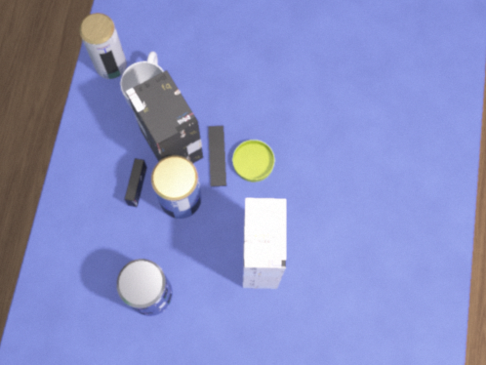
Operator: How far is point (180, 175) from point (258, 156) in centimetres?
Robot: 18 cm
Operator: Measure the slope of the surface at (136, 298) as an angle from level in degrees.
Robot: 1°
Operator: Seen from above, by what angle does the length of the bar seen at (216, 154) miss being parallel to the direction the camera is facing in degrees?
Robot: 5°
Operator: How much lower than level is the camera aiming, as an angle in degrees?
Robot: 74°
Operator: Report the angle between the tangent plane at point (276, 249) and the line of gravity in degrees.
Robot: 90°
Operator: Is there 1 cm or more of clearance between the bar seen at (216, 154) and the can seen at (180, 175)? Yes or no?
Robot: Yes
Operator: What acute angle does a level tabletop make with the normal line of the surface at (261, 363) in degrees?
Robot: 90°
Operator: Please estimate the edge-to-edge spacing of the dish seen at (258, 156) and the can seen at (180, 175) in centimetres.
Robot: 6 cm
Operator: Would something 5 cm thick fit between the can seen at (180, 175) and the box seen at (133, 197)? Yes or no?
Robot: No
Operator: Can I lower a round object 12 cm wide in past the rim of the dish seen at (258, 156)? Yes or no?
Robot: No
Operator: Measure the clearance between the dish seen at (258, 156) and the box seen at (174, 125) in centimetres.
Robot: 5 cm
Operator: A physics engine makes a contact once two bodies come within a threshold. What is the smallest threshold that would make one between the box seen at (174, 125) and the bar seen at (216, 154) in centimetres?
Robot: 1 cm
